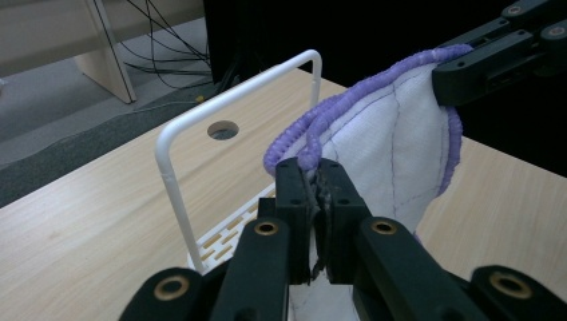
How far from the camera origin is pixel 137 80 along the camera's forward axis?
172.1cm

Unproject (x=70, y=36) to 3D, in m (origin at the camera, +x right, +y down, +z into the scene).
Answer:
(-0.910, -0.529, 1.227)

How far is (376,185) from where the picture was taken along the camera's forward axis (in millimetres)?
144

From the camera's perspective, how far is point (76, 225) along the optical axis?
0.33 meters

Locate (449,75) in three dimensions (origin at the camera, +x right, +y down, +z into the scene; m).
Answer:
(0.075, -0.039, 0.131)

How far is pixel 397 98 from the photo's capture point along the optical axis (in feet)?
0.45

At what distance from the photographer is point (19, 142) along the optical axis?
1.31m

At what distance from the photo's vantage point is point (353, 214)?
0.246 feet

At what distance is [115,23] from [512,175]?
1.58 metres

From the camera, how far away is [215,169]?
0.40m

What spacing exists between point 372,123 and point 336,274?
0.237 ft

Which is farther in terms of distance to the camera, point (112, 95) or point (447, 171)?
point (112, 95)

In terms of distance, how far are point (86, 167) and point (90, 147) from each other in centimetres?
109.9

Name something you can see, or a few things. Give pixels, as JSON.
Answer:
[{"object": "white wire rack", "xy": [174, 181]}]

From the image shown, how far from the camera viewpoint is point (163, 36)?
2.08m

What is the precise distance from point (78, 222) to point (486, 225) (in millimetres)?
479

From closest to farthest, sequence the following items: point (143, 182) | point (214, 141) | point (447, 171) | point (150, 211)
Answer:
1. point (447, 171)
2. point (150, 211)
3. point (143, 182)
4. point (214, 141)

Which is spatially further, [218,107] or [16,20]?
[16,20]
